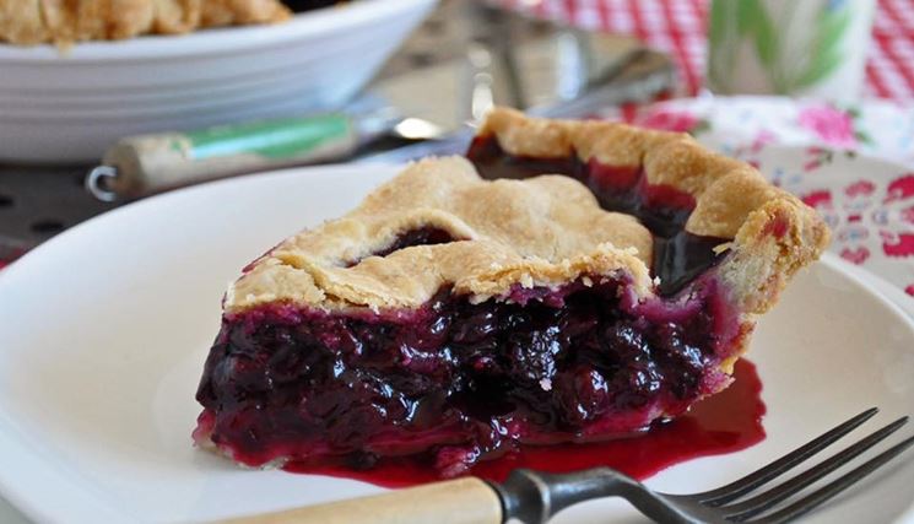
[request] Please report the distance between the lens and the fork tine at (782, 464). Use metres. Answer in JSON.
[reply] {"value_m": 0.346}
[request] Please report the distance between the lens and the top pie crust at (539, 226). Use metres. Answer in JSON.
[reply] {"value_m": 0.384}
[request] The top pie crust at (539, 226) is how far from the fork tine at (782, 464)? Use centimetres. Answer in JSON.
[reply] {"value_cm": 7.2}
